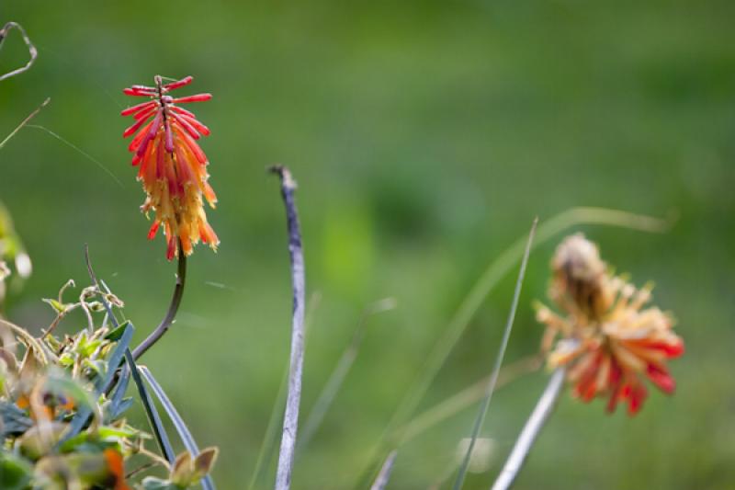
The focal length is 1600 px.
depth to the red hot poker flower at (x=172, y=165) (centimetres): 97.3
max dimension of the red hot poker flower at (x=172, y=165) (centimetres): 11.0
